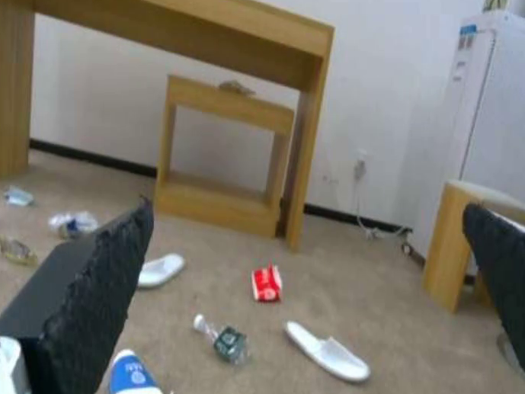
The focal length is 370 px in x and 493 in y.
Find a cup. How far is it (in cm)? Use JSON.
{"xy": [133, 390], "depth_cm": 71.6}
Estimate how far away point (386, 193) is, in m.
2.434
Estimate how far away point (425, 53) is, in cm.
228.7
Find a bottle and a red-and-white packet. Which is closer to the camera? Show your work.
Bottle: pixel (223, 337), depth ≈ 96.2 cm
Red-and-white packet: pixel (267, 282), depth ≈ 130.9 cm
Comparison: 96.2 < 130.9
Closer to the camera: bottle
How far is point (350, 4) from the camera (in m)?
2.164
